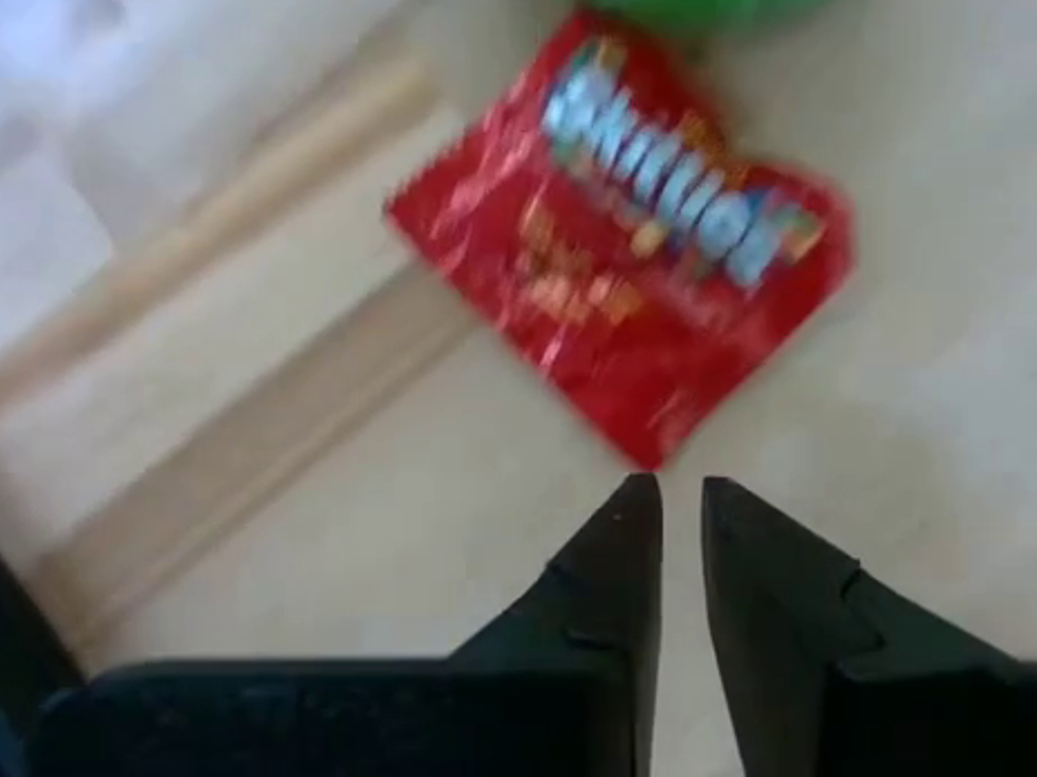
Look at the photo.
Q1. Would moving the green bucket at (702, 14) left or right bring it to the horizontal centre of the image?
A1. left

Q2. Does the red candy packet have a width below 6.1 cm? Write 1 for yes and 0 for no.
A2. 0

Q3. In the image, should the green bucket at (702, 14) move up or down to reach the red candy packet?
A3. down

